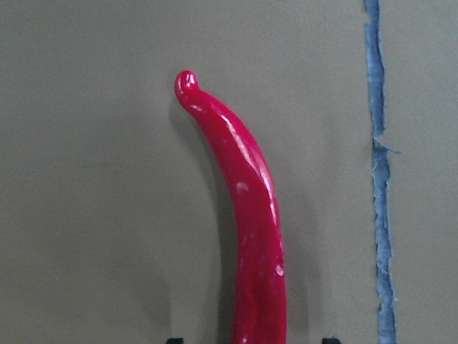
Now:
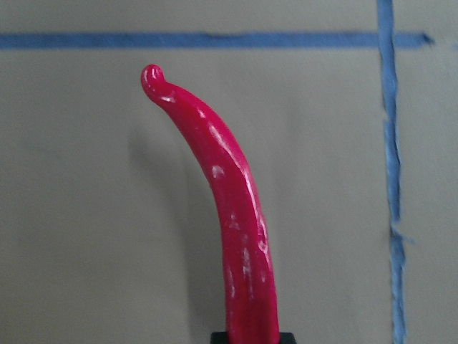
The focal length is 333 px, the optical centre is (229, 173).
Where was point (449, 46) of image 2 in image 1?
out of view
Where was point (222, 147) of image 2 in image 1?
moved
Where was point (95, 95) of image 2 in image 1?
out of view
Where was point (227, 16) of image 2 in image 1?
out of view
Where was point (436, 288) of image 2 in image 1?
[419, 191]
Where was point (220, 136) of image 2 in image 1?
moved
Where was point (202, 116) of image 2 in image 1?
moved
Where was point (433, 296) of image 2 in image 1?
[415, 201]
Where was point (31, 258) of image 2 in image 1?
out of view
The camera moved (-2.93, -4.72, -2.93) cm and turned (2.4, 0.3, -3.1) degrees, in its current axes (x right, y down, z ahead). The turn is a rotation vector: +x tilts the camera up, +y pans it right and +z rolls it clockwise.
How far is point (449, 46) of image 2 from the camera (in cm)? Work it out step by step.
Same point in image 1: out of view, so can't triangulate
Depth ~ 20.8 cm
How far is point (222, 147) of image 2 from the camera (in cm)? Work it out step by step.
Same point in image 1: it moved, so can't triangulate
Depth ~ 15.1 cm
